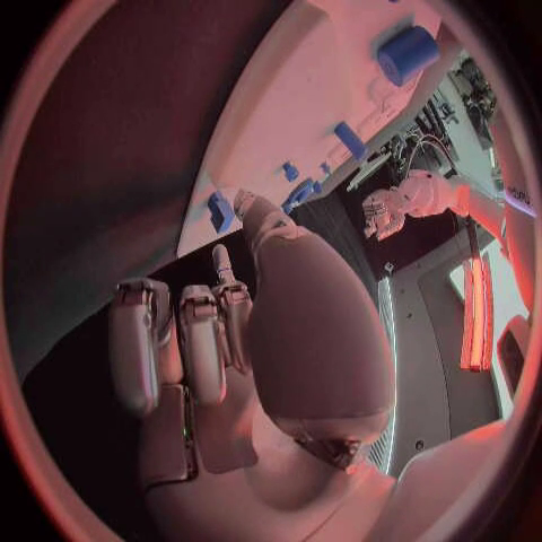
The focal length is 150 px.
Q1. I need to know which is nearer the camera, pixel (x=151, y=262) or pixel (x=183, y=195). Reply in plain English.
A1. Pixel (x=183, y=195) is the nearer one.

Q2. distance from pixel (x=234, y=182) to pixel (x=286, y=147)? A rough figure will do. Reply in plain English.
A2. They're about 2 in apart.

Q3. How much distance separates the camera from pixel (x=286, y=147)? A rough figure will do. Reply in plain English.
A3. Around 5 in.

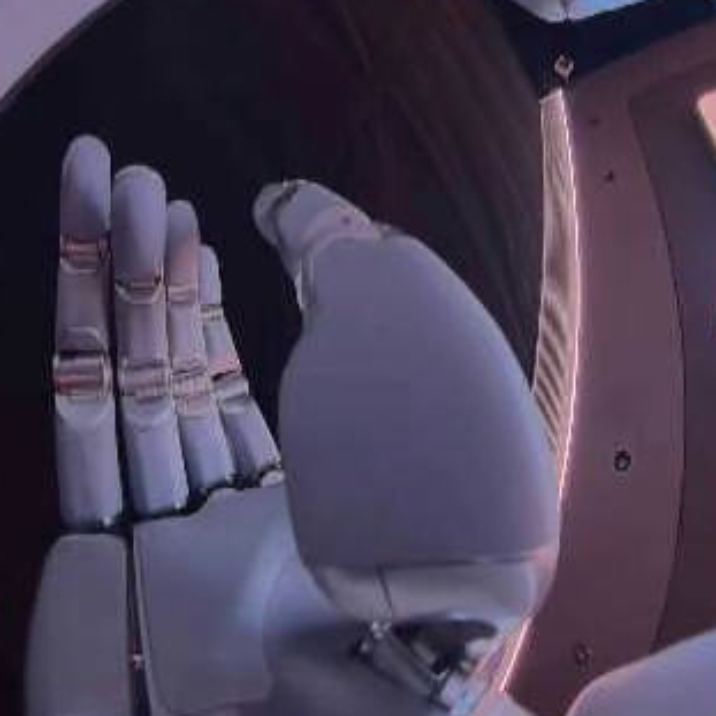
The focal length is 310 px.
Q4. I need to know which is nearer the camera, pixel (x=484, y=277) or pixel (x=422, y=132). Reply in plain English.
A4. Pixel (x=422, y=132) is the nearer one.

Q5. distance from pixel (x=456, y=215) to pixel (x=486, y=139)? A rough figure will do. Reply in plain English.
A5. They're about 20 in apart.

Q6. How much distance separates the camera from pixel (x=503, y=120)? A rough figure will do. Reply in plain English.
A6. Around 57 in.

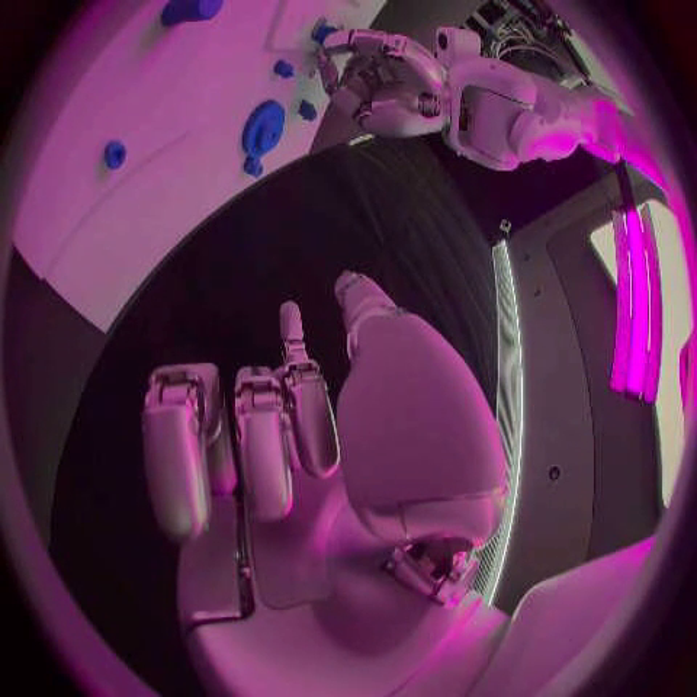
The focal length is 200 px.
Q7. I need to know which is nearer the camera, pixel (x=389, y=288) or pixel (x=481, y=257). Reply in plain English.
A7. Pixel (x=389, y=288) is the nearer one.

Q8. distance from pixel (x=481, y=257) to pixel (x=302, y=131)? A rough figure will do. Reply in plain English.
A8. They're about 90 in apart.

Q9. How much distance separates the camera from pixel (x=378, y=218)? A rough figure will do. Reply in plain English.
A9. Around 36 in.

